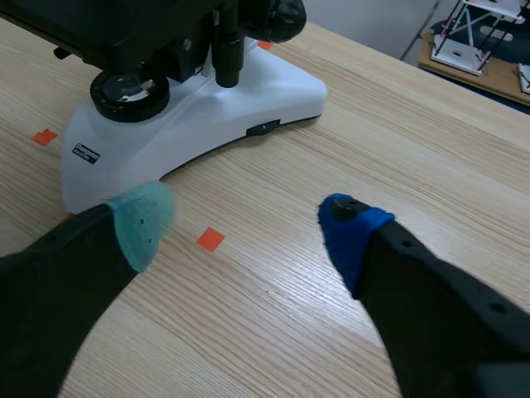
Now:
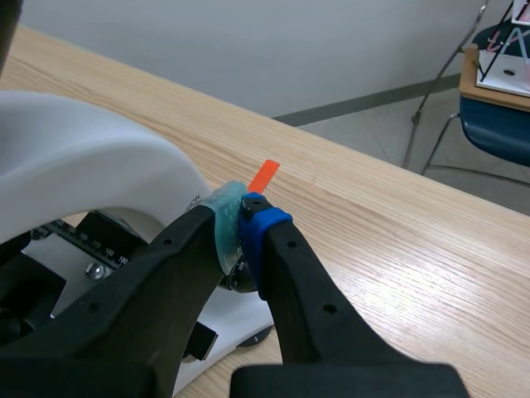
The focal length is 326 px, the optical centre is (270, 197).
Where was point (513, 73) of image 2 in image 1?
[460, 54]
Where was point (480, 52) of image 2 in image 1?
[435, 36]
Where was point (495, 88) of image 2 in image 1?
[445, 62]
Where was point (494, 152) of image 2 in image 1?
hidden
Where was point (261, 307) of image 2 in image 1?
[274, 92]
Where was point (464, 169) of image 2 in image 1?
hidden
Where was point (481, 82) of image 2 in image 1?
[435, 56]
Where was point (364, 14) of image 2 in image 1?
out of view
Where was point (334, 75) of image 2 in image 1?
hidden
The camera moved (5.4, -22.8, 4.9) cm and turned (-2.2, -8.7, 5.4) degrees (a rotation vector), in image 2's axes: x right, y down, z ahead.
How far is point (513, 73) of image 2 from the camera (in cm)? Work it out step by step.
In image 1: (460, 54)
Lens distortion: too large to triangulate
Estimated depth ≈ 87.2 cm
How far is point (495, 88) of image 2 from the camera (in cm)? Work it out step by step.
In image 1: (445, 62)
Lens distortion: small
Without the rotation = (445, 62) rotated by (2.2, 8.7, -5.4) degrees = (503, 12)
Parallax in y = 12 − 88 = -76 px
Pixels from centre = 12 − 197 = -185 px
Depth = (focal length × move down − pixels from centre × move ahead) ÷ parallax = (326 × (-22.8) − (-185) × 4.9) ÷ (-76) = (-7432.8 − (-906.5)) ÷ (-76) = -6526.3 ÷ (-76) = 85.9 cm
